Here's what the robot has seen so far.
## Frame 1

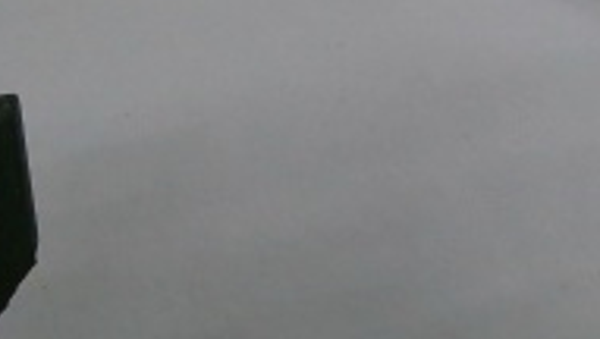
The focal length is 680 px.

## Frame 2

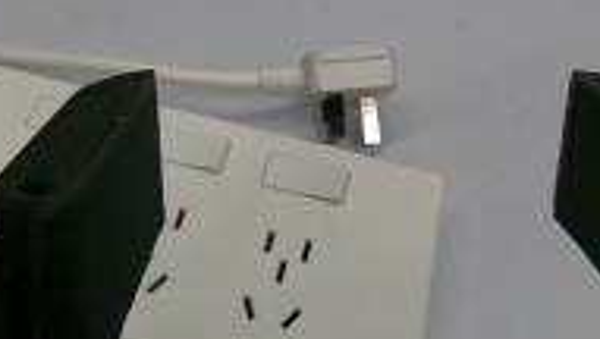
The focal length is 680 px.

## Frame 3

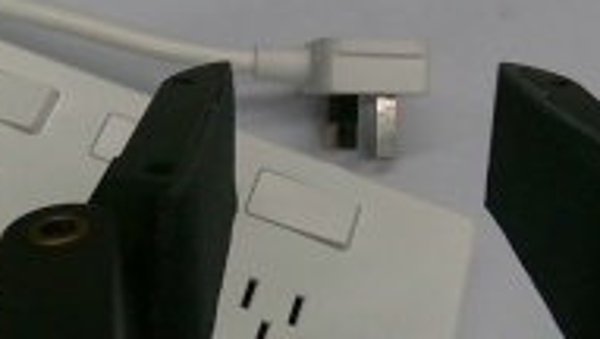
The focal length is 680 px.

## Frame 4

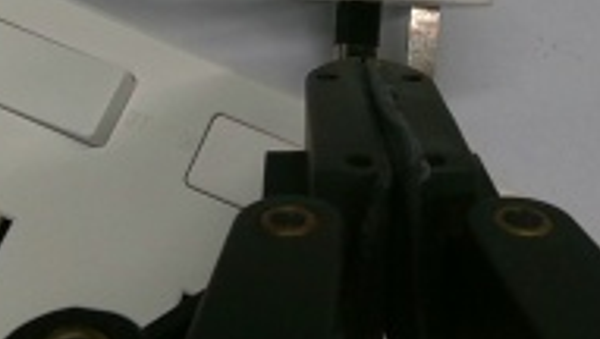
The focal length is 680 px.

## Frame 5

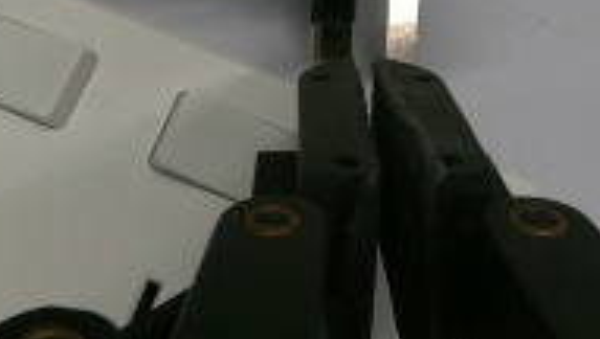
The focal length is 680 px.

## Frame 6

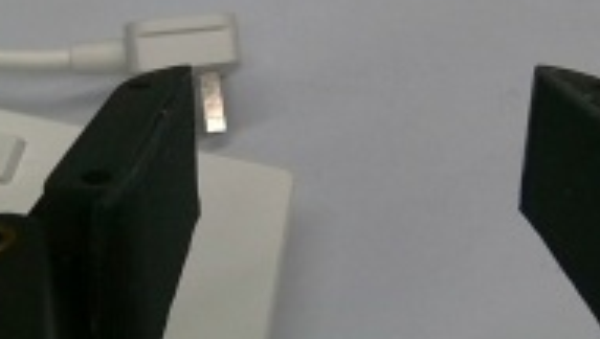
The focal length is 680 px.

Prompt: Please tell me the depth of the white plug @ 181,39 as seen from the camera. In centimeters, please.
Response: 20.9 cm

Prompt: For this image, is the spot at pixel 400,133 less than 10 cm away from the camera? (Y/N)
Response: N

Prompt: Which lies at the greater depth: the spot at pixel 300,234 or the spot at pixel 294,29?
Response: the spot at pixel 294,29

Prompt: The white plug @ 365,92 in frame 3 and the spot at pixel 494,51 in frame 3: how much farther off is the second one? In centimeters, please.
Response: 4.8 cm

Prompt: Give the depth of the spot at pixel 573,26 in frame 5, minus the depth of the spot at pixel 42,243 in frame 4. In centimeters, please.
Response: 4.4 cm

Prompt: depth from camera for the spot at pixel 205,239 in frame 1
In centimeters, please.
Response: 13.8 cm

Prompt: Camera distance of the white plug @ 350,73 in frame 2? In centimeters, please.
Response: 25.7 cm

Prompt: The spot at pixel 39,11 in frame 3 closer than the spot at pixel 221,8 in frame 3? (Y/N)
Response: Y

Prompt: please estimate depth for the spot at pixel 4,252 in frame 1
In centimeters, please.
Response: 8.5 cm

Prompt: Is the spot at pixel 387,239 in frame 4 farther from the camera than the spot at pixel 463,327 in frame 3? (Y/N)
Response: N

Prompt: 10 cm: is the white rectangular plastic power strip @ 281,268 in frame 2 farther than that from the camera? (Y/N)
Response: Y

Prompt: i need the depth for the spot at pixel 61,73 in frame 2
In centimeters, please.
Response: 28.6 cm

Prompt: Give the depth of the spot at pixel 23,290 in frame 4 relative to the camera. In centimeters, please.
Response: 10.8 cm

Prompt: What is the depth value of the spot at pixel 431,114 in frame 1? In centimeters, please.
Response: 15.6 cm

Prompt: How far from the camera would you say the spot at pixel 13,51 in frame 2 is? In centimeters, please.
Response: 27.8 cm

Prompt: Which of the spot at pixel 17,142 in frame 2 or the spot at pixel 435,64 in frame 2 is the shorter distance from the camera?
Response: the spot at pixel 17,142 in frame 2

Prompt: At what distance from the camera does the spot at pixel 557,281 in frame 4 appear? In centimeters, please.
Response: 6.5 cm

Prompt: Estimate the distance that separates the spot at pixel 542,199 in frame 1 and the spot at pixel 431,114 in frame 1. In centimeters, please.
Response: 3.0 cm

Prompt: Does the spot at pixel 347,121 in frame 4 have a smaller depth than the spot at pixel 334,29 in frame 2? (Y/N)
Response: Y

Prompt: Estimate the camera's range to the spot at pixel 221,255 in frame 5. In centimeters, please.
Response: 6.8 cm

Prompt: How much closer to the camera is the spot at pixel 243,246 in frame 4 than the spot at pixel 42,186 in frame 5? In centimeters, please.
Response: 3.5 cm

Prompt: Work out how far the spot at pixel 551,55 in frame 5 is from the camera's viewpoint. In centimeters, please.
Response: 15.1 cm

